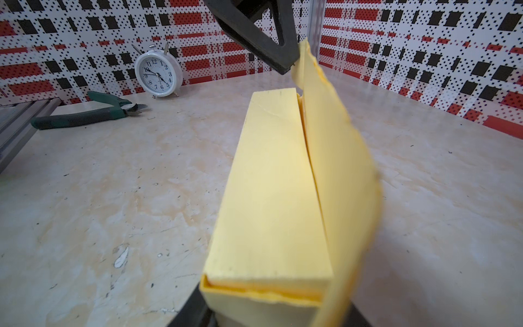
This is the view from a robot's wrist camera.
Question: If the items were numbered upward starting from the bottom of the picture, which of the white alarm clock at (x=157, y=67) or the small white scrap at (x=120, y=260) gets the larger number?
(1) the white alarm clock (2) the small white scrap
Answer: (1)

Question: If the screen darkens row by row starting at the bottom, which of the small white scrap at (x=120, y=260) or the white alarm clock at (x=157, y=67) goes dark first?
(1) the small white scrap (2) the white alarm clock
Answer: (1)

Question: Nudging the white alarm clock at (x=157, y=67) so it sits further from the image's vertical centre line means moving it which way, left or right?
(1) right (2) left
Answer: (2)

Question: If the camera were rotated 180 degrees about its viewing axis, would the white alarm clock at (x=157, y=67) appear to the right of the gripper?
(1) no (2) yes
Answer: (2)

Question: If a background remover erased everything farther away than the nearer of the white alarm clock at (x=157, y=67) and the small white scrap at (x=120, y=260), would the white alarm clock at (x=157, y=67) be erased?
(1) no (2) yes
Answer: (2)

